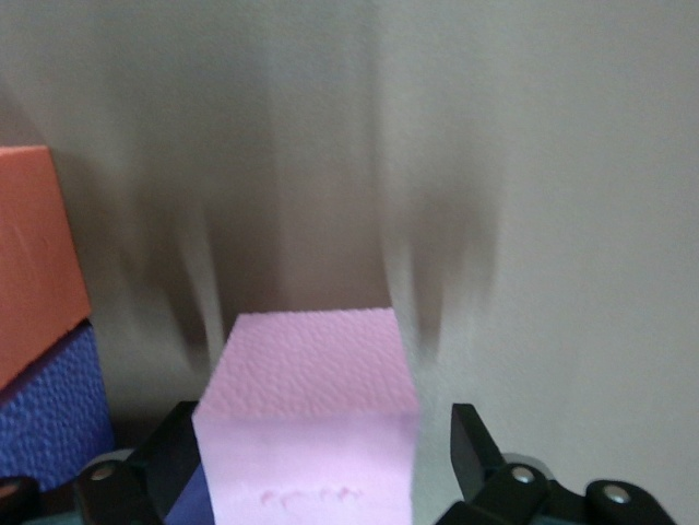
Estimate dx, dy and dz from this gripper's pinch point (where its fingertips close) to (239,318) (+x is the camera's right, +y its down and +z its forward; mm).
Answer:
(-32, -43, -6)

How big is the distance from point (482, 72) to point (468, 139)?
0.069 feet

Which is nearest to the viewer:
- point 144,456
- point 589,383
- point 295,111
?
point 144,456

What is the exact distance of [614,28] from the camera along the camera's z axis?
0.132 m

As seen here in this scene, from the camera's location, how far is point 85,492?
3.79 inches

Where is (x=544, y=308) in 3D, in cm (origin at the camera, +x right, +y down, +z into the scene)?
(7.6, 1.6, 16.7)

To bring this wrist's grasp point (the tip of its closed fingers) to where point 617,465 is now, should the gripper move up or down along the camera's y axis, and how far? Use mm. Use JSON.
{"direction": "down", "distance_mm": 31}

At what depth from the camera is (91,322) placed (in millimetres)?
163

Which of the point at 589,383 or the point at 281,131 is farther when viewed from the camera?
the point at 589,383

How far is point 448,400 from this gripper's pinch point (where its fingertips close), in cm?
5.4

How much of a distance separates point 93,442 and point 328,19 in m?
0.178

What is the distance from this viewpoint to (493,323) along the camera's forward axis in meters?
0.168

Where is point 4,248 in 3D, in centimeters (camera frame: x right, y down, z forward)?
(-10.2, -0.5, 12.2)

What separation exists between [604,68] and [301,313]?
0.434 feet

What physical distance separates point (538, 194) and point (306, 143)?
3.30 inches

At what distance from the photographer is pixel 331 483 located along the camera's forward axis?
0.114 metres

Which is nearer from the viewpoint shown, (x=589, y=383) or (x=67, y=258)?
(x=67, y=258)

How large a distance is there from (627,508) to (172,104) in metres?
0.165

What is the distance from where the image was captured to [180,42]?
0.427 ft

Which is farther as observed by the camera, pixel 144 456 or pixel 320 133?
pixel 320 133

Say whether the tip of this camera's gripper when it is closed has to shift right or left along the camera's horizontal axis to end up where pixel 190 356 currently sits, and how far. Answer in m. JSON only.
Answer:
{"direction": "left", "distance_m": 0.055}

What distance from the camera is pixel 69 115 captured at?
0.137 metres

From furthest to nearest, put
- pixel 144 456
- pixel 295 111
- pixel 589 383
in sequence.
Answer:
pixel 589 383 > pixel 295 111 > pixel 144 456

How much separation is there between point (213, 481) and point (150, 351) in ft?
0.247

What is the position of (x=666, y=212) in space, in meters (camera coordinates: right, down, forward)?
(0.115, -0.020, 0.154)

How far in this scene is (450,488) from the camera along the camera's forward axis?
199mm

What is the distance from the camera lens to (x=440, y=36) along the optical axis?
13.2cm
